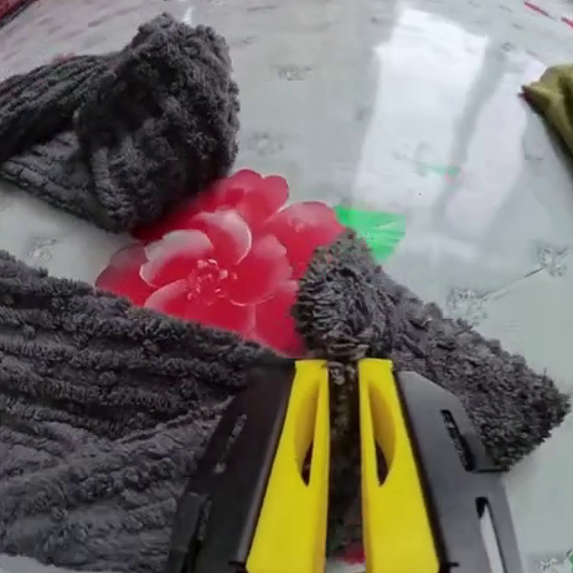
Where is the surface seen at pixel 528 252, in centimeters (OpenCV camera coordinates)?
(24.1, -4.6, 30.0)

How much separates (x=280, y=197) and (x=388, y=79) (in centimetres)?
25.4

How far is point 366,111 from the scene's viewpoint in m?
0.39

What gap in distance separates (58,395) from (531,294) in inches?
16.43

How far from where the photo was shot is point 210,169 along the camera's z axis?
318 millimetres

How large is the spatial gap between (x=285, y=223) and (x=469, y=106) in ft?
1.04

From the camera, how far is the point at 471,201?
1.069ft

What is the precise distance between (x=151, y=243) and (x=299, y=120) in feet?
0.68

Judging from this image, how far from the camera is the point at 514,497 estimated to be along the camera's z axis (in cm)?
20.3

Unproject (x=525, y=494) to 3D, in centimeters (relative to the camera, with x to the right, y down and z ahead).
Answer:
(19.5, 16.1, 20.4)

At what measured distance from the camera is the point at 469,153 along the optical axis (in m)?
0.36

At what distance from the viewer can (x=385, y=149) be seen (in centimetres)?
35.5

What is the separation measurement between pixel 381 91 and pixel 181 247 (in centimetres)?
31.3

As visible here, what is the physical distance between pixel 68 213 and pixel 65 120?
0.15m

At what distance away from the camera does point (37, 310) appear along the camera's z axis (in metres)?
0.26

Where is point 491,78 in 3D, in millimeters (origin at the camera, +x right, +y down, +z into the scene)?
(298, -342, 443)

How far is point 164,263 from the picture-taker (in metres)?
0.30

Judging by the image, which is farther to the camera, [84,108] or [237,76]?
[237,76]

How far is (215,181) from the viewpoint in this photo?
1.110ft

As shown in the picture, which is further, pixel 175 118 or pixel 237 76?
pixel 237 76
